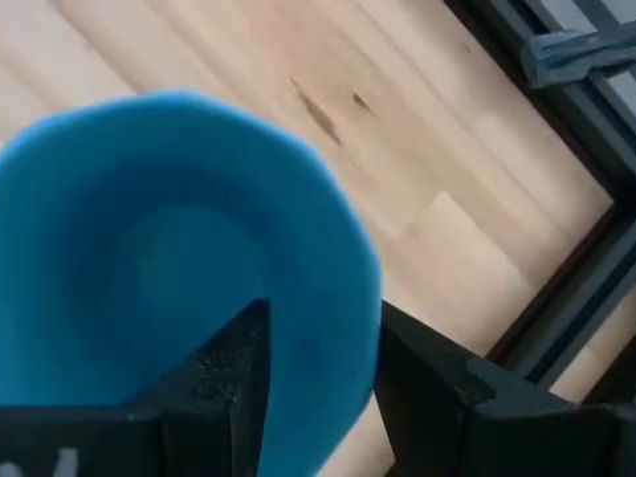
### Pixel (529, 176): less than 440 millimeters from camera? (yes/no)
Yes.

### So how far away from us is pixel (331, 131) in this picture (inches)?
Maybe 7.7 inches.

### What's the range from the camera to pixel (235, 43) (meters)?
Roughly 0.185 meters from the viewpoint.

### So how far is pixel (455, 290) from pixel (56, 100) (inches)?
Around 7.6 inches.

